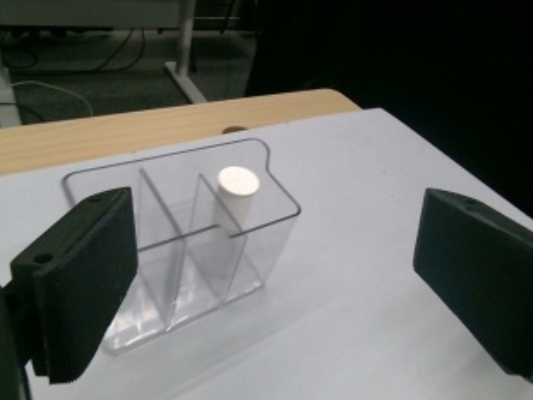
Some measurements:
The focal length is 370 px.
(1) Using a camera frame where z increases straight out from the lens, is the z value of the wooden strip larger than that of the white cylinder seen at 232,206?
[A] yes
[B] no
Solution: [A] yes
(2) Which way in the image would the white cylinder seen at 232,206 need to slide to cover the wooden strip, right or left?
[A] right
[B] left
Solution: [B] left
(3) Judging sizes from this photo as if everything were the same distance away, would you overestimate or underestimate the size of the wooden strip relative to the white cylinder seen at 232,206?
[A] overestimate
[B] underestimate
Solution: [B] underestimate
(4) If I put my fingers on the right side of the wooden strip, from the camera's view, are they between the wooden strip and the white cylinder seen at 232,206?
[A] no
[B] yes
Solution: [B] yes
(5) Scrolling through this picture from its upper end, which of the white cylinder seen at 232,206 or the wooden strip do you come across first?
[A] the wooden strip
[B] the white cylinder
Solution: [A] the wooden strip
